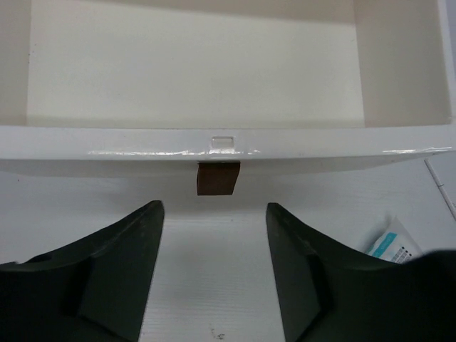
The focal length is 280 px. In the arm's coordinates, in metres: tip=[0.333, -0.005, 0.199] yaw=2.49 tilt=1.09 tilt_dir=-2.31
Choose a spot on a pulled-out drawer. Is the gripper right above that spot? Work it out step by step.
Pulled-out drawer: pixel (143, 139)
Going straight down, the gripper lands at: (195, 220)
Gap right in the image ≈ -0.035 m
Gap up in the image ≈ 0.024 m
Image right, in the arm's axes = (cos(yaw), sin(yaw)) = (cos(2.49), sin(2.49)) = (-0.795, 0.606)
Image up, in the arm's axes = (-sin(yaw), cos(yaw)) = (-0.606, -0.795)
Move = gap right × image right + gap up × image up = -0.035 × (-0.795, 0.606) + 0.024 × (-0.606, -0.795) = (0.013, -0.040) m
Goal = tip + move = (0.333, -0.005) + (0.013, -0.040) = (0.346, -0.045) m
Length of the move = √(0.013² + (-0.040)²) = 0.042 m
Lined up (within 0.02 m)? 0.042 ≥ 0.02, so no
